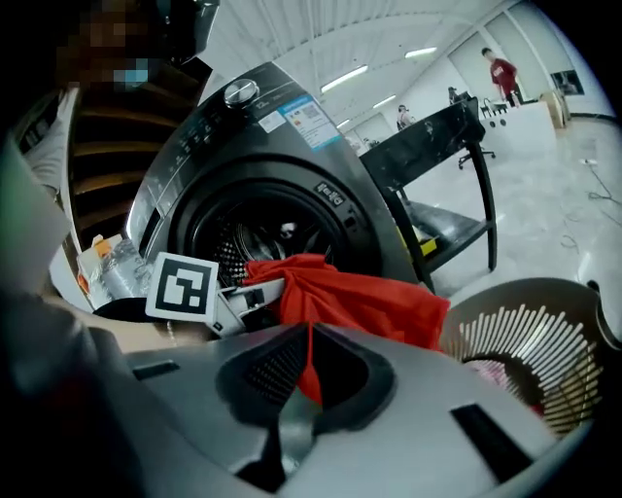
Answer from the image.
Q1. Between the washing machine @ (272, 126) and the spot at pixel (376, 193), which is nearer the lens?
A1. washing machine @ (272, 126)

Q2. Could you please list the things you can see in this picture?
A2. I can see a front-loading machine with a round door opening, a red cloth, a black-and-white square marker, a slotted basket, a black cart and some people in the background.

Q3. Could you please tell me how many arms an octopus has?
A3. Eight arms

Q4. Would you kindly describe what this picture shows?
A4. A wide-angle view from a gripper shows a red cloth held at the open drum of a washing machine, with a slotted basket to the right and a bright, white room behind.

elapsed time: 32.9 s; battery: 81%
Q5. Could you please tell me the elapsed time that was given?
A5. The elapsed time given is 32.9 s.

